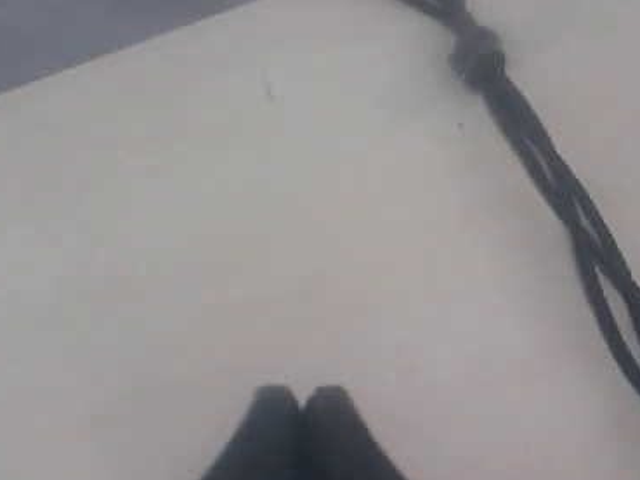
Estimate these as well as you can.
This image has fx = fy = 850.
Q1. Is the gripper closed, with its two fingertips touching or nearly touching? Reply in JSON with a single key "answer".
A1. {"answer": "yes"}

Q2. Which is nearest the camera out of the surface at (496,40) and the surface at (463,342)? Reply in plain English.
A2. Between the surface at (496,40) and the surface at (463,342), the one closer to the camera is the surface at (463,342).

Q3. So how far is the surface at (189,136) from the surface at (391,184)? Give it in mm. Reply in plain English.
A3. Measured in 3D, the distance from the surface at (189,136) to the surface at (391,184) is 128 millimetres.

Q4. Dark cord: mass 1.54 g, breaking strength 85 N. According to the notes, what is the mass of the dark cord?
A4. The dark cord has a mass of 1.54 g.

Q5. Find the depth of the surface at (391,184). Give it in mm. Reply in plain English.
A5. The camera is separated from the surface at (391,184) by 474 millimetres.

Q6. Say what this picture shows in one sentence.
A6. It shows a dark knotted cord lying on a pale surface, with a gripper's dark fingers at the bottom of the view.

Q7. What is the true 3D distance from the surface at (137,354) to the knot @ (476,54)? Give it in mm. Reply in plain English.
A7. The distance of the surface at (137,354) from the knot @ (476,54) is about 261 millimetres.

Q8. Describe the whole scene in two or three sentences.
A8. A pale, off-white flat surface fills most of the view, with a grey-blue area beyond its edge at the top left. A dark cord with a knot in it runs down the right side, splitting into several strands below the knot. The two dark fingers of a gripper point into the view from the bottom.

